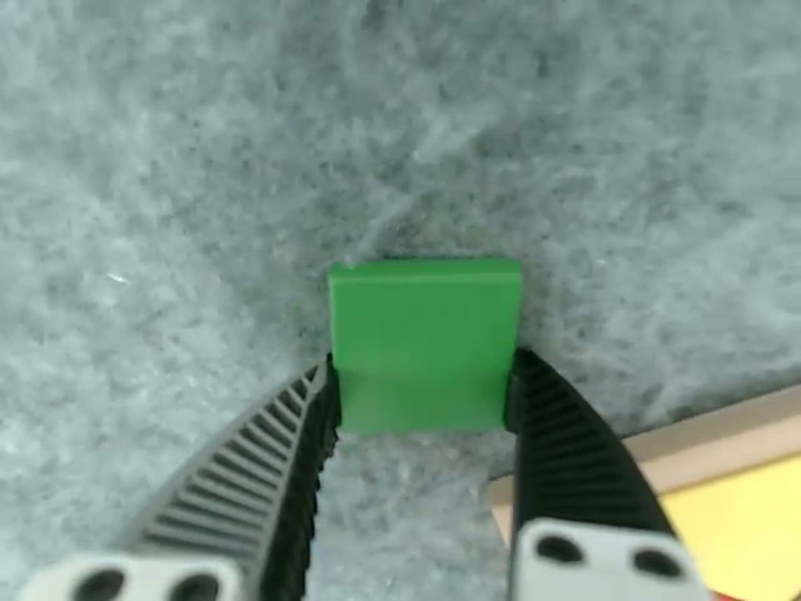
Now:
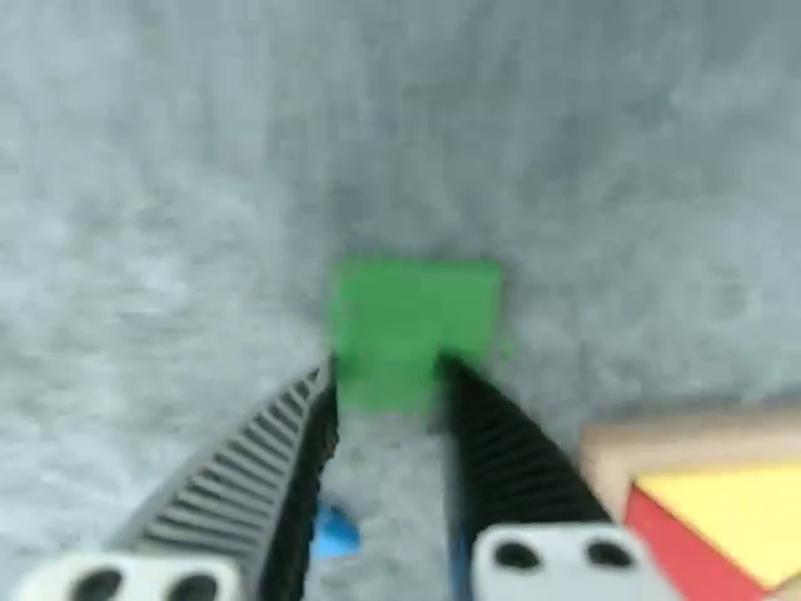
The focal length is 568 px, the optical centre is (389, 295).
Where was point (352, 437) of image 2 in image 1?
hidden
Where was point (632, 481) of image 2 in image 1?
hidden
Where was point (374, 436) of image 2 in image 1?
hidden
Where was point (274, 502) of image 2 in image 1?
on the gripper
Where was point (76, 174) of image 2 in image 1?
out of view
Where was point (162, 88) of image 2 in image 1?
out of view
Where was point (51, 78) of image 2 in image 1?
out of view
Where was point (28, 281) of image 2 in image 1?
out of view
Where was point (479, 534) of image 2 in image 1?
on the gripper
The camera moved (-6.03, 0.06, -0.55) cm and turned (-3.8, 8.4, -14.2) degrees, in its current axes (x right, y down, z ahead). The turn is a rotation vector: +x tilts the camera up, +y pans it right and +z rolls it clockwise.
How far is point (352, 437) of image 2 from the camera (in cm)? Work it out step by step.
Same point in image 1: hidden, so can't triangulate
Depth ≈ 14.2 cm
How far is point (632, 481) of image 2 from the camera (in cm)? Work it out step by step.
Same point in image 1: hidden, so can't triangulate
Depth ≈ 14.7 cm
